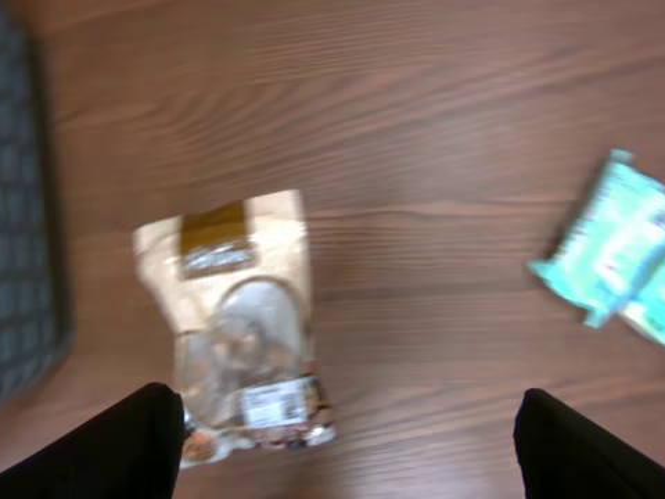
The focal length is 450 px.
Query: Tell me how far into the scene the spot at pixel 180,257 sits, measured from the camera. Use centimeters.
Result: Somewhere near 39.7 centimeters.
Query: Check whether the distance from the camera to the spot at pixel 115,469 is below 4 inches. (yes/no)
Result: yes
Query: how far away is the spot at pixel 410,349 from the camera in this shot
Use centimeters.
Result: Roughly 40.3 centimeters from the viewpoint.
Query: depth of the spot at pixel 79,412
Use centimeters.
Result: About 45.1 centimeters from the camera.
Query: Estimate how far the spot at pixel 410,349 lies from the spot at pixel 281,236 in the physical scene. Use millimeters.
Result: 154 millimeters
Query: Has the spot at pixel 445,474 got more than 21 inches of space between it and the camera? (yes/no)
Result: no
